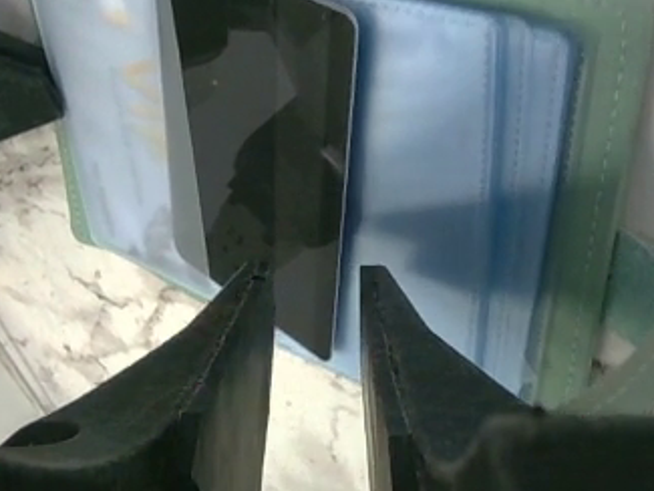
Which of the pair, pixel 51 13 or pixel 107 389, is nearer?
pixel 107 389

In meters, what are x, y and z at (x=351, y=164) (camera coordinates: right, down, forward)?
(0.005, -0.016, 0.156)

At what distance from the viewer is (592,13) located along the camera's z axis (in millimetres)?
118

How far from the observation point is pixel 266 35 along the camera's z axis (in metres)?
0.150

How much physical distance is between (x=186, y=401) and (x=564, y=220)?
7.7 centimetres

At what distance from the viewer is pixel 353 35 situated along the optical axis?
0.447ft

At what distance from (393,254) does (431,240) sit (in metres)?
0.011

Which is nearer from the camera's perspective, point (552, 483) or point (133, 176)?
point (552, 483)

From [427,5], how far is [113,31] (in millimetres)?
85

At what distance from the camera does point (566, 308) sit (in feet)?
0.471

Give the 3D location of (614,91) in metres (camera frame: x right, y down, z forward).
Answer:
(0.045, -0.024, 0.121)

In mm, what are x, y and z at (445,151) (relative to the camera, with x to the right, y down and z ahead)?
(21, -17, 141)

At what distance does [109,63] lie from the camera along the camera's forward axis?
0.187 meters

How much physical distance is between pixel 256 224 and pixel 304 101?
39 mm

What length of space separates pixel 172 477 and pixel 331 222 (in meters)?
0.088

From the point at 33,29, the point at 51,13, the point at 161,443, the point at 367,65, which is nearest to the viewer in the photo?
the point at 161,443

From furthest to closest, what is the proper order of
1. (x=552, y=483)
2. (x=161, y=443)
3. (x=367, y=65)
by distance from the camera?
1. (x=367, y=65)
2. (x=161, y=443)
3. (x=552, y=483)

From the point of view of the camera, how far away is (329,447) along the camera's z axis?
22.8 cm

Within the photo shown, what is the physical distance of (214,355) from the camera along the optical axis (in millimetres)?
102

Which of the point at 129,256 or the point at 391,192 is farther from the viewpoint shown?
the point at 129,256

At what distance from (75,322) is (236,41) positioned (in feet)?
0.562

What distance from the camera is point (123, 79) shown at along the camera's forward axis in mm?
187

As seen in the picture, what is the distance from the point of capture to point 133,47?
0.589ft
